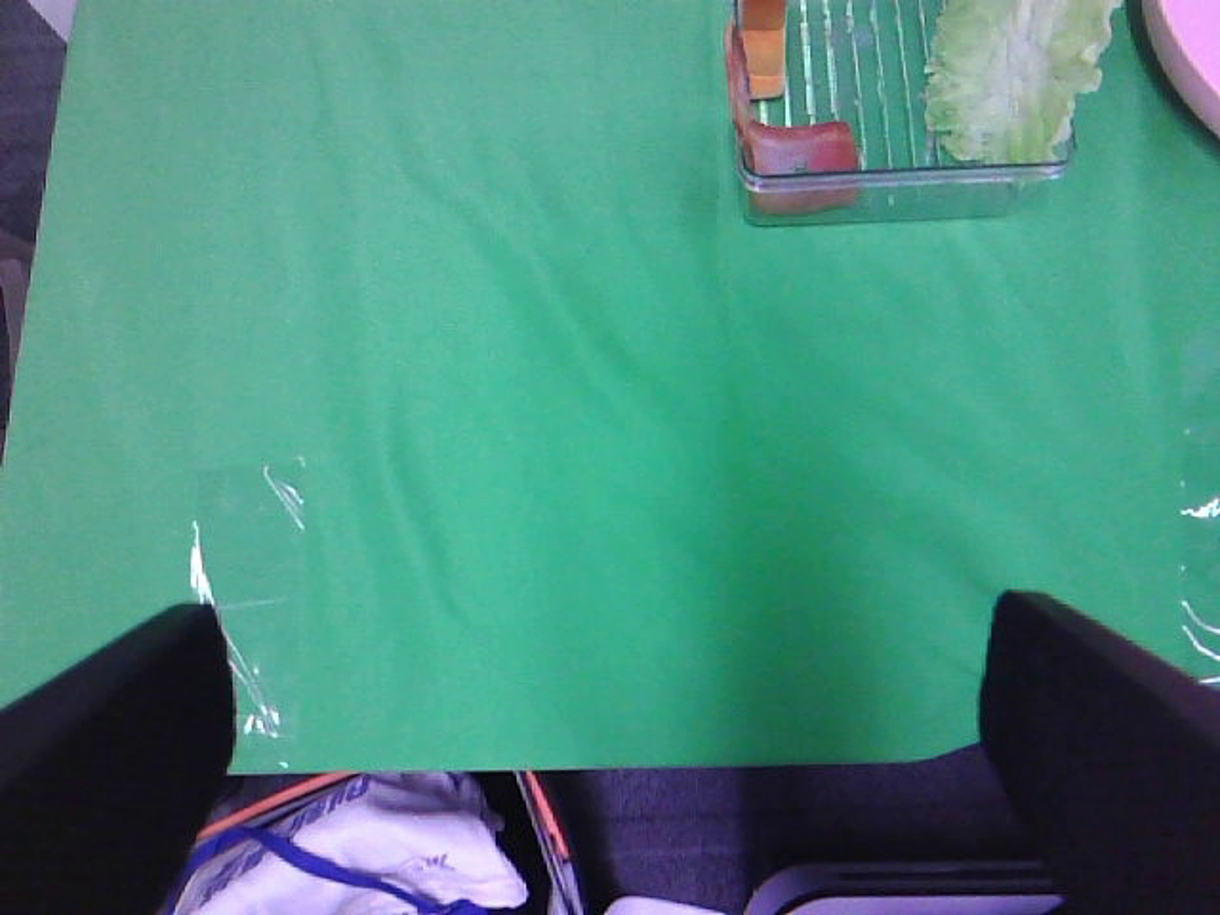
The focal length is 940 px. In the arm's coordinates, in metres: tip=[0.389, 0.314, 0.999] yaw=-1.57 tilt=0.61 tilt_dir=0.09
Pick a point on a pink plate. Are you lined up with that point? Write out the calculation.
Pink plate: at (1192, 37)
Going straight down, the gripper lands at: (634, 654)
Offset right in the picture ≈ 0.242 m
Offset up in the picture ≈ 0.264 m
Picture right, in the arm's axes = (cos(yaw), sin(yaw)) = (cos(-1.57), sin(-1.57)) = (0.001, -1.000)
Picture up, in the arm's axes = (-sin(yaw), cos(yaw)) = (1.000, 0.001)
Move = offset right · picture right + offset up · picture up = 0.242 · (0.001, -1.000) + 0.264 · (1.000, 0.001) = (0.264, -0.242) m
New position = tip + move = (0.389, 0.314) + (0.264, -0.242) = (0.653, 0.072) m
Length of the move = √(0.264² + (-0.242)²) = 0.358 m
Lined up (within 0.02 m)? 0.358 ≥ 0.02, so no
